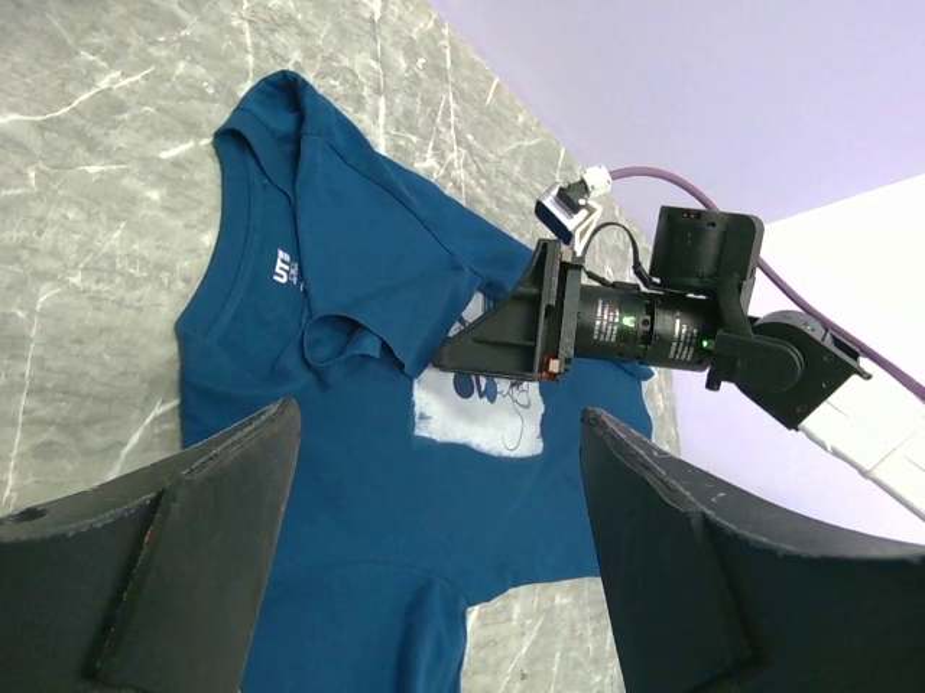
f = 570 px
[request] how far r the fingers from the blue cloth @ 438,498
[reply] 0.299 m
